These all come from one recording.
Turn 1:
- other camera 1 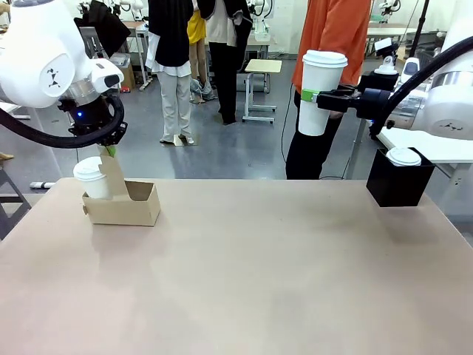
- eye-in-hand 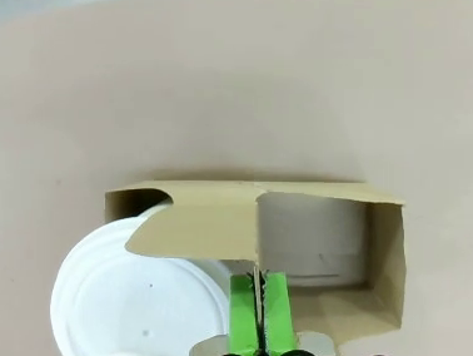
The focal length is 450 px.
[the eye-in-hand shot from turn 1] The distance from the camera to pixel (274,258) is 35.7cm.
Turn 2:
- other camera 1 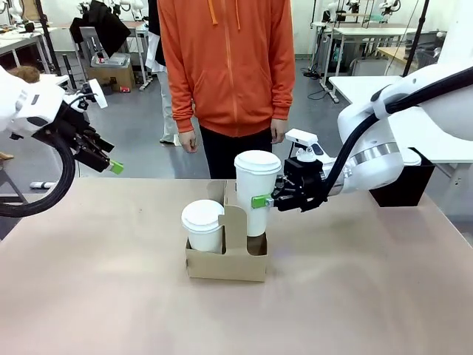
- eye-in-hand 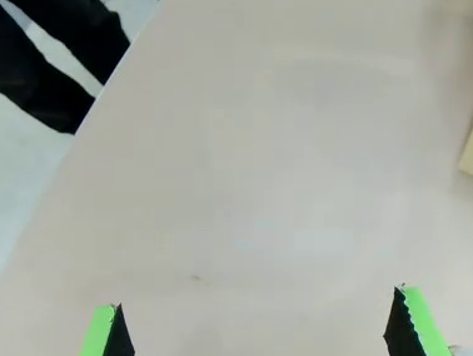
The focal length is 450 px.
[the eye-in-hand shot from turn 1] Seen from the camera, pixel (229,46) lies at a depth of 35.2cm.
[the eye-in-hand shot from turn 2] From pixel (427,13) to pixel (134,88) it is 30.4cm.
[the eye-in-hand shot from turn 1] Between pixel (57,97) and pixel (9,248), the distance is 14.0cm.
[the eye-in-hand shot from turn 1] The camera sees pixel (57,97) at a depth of 35.8cm.
